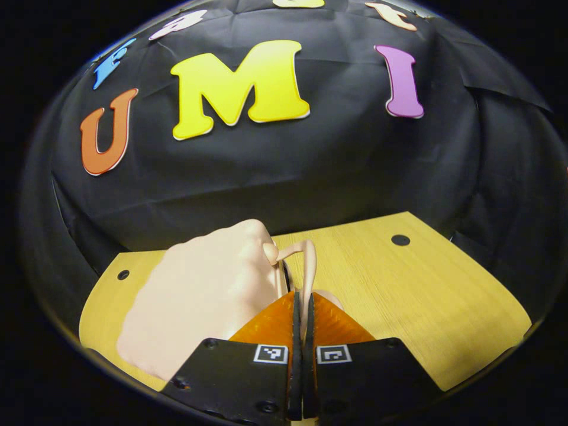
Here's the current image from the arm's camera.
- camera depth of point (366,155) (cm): 43.6
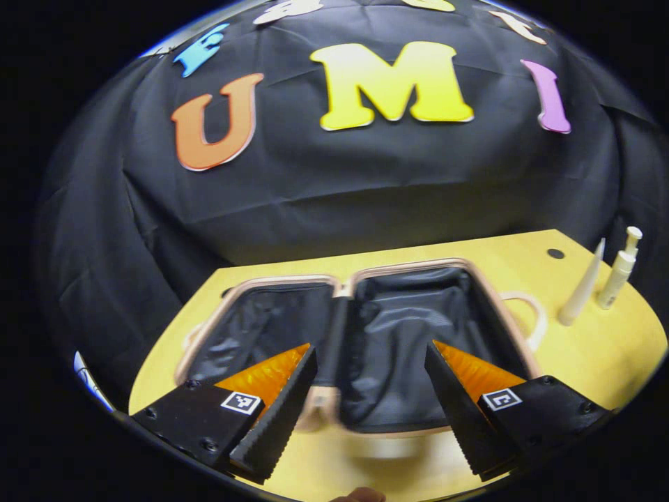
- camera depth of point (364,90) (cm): 34.9
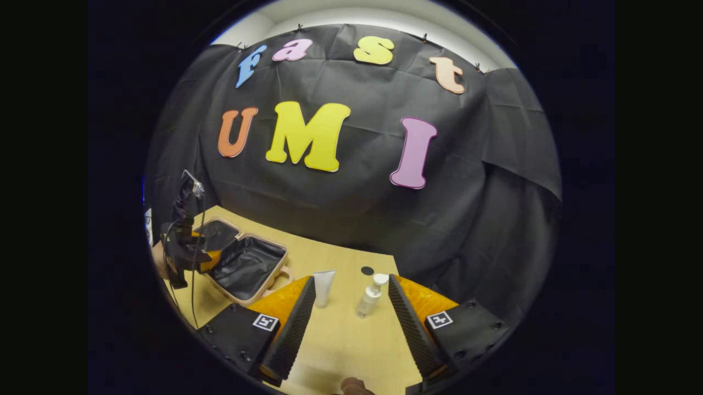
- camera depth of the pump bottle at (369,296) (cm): 41.1
